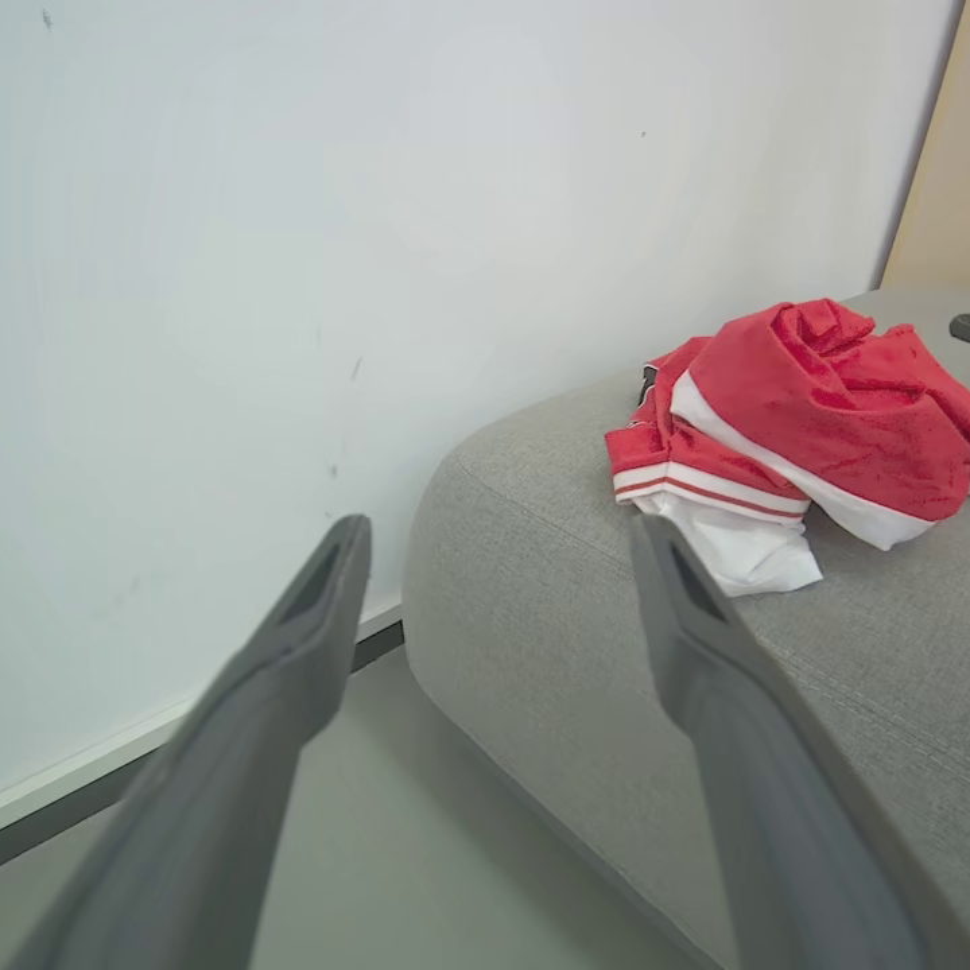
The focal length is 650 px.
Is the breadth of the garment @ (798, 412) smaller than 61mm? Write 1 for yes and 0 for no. 0
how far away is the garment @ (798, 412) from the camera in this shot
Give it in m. Around 0.34m.
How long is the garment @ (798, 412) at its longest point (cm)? Around 20cm.
